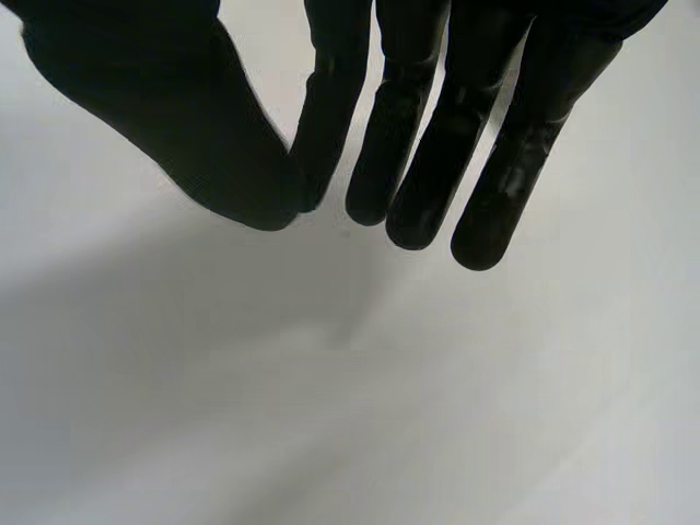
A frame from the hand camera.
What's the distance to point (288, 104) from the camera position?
331 millimetres
